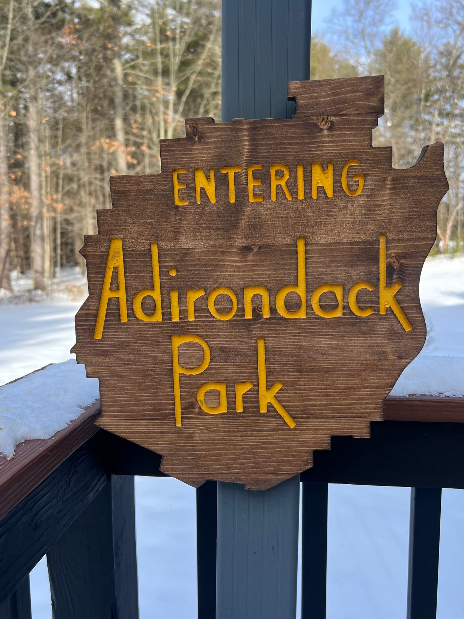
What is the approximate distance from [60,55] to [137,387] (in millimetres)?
10794

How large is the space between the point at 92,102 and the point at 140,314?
10.8m

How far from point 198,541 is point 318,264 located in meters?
0.57

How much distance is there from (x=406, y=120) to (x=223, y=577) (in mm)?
15101

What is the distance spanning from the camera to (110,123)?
1035cm

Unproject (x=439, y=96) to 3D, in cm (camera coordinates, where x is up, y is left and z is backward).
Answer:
(602, -586, -1303)

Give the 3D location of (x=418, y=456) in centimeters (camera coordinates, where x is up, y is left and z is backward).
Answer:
(-22, -28, -69)

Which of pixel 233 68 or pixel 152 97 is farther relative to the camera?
pixel 152 97

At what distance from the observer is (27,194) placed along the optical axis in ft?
29.0

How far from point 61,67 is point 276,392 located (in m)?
10.9

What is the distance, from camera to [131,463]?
767 mm

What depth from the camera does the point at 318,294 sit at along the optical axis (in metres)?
0.55

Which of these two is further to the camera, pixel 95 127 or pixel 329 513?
pixel 95 127

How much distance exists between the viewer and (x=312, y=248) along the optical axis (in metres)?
0.54

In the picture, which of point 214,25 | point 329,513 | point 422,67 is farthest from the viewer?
point 422,67

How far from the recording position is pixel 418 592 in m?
0.75

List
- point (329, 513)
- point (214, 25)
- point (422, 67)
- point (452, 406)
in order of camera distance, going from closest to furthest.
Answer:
point (452, 406), point (329, 513), point (214, 25), point (422, 67)

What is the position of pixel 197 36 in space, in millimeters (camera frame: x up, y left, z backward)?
(5863, 741, -10052)

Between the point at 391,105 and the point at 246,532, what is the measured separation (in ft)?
46.7

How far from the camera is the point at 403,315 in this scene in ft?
1.77

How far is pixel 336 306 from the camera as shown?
55cm

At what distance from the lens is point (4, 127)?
351 inches

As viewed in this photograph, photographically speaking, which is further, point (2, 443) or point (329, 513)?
point (329, 513)
